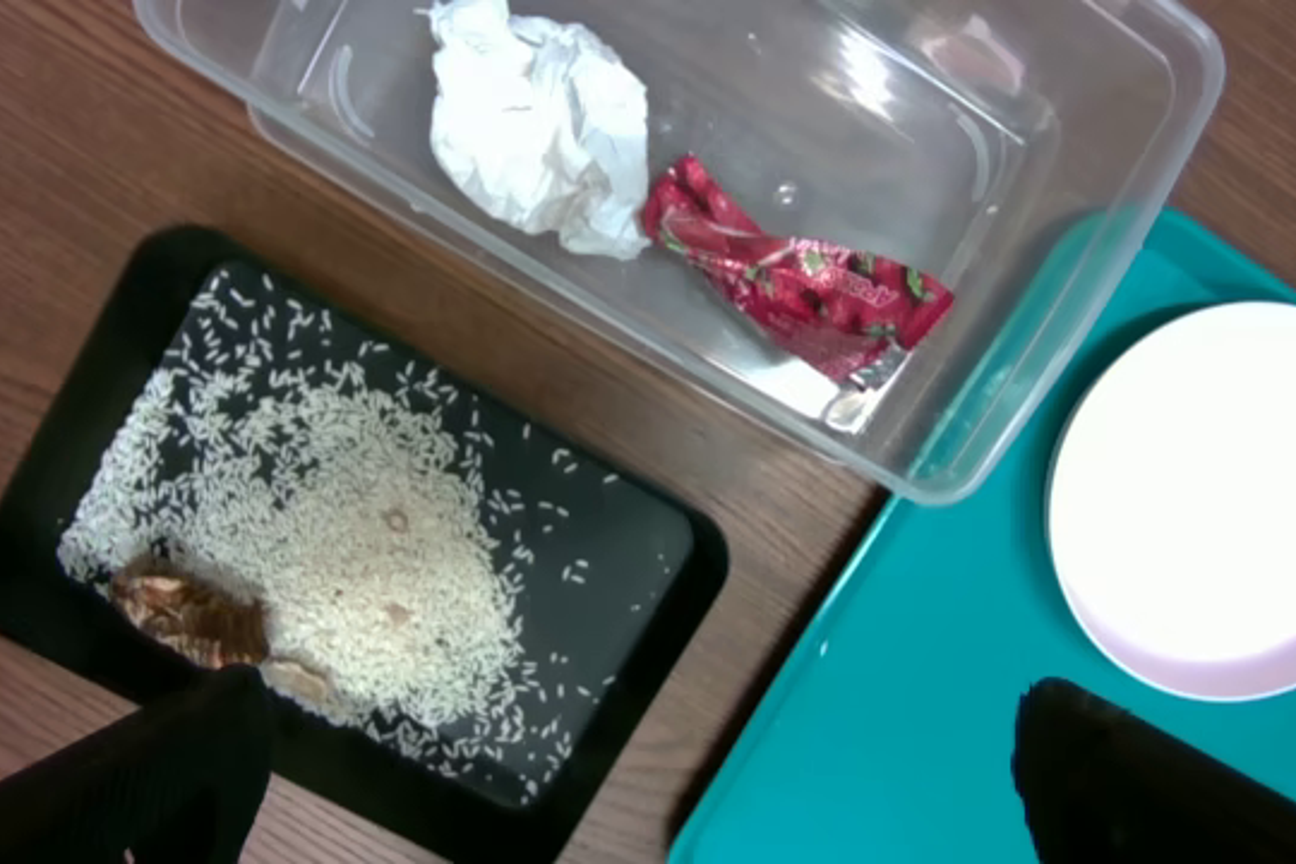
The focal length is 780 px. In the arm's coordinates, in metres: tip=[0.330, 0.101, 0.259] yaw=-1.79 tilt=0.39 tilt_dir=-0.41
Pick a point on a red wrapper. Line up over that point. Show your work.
Red wrapper: pixel (841, 303)
Where the gripper would land: (602, 464)
Gap right in the picture ≈ 0.092 m
Gap up in the picture ≈ 0.070 m
Picture right, in the arm's axes = (cos(yaw), sin(yaw)) = (cos(-1.79), sin(-1.79)) = (-0.217, -0.976)
Picture up, in the arm's axes = (-sin(yaw), cos(yaw)) = (0.976, -0.217)
Move = gap right · picture right + gap up · picture up = 0.092 · (-0.217, -0.976) + 0.070 · (0.976, -0.217) = (0.048, -0.105) m
Target = tip + move = (0.330, 0.101) + (0.048, -0.105) = (0.378, -0.004) m
Length of the move = √(0.048² + (-0.105)²) = 0.115 m
Already lined up (within 0.02 m)? 0.115 ≥ 0.02, so no
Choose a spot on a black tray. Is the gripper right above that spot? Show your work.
Black tray: pixel (622, 625)
Where the gripper would land: (602, 464)
Gap right in the picture ≈ 0.011 m
Gap up in the picture ≈ -0.075 m
Picture right, in the arm's axes = (cos(yaw), sin(yaw)) = (cos(-1.79), sin(-1.79)) = (-0.217, -0.976)
Picture up, in the arm's axes = (-sin(yaw), cos(yaw)) = (0.976, -0.217)
Move = gap right · picture right + gap up · picture up = 0.011 · (-0.217, -0.976) + (-0.075) · (0.976, -0.217) = (-0.076, 0.006) m
Target = tip + move = (0.330, 0.101) + (-0.076, 0.006) = (0.254, 0.107) m
Length of the move = √((-0.076)² + 0.006²) = 0.076 m
Lined up (within 0.02 m)? 0.076 ≥ 0.02, so no
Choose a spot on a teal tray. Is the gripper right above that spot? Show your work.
Teal tray: pixel (862, 778)
Where the gripper would land: (602, 464)
Gap right in the picture ≈ 0.129 m
Gap up in the picture ≈ -0.154 m
Picture right, in the arm's axes = (cos(yaw), sin(yaw)) = (cos(-1.79), sin(-1.79)) = (-0.217, -0.976)
Picture up, in the arm's axes = (-sin(yaw), cos(yaw)) = (0.976, -0.217)
Move = gap right · picture right + gap up · picture up = 0.129 · (-0.217, -0.976) + (-0.154) · (0.976, -0.217) = (-0.178, -0.092) m
Target = tip + move = (0.330, 0.101) + (-0.178, -0.092) = (0.152, 0.009) m
Length of the move = √((-0.178)² + (-0.092)²) = 0.200 m
Lined up (within 0.02 m)? 0.200 ≥ 0.02, so no
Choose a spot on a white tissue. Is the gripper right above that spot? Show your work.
White tissue: pixel (541, 97)
Where the gripper would land: (602, 464)
Gap right in the picture ≈ -0.026 m
Gap up in the picture ≈ 0.149 m
Picture right, in the arm's axes = (cos(yaw), sin(yaw)) = (cos(-1.79), sin(-1.79)) = (-0.217, -0.976)
Picture up, in the arm's axes = (-sin(yaw), cos(yaw)) = (0.976, -0.217)
Move = gap right · picture right + gap up · picture up = -0.026 · (-0.217, -0.976) + 0.149 · (0.976, -0.217) = (0.151, -0.007) m
Target = tip + move = (0.330, 0.101) + (0.151, -0.007) = (0.481, 0.094) m
Length of the move = √(0.151² + (-0.007)²) = 0.151 m
Lined up (within 0.02 m)? 0.151 ≥ 0.02, so no
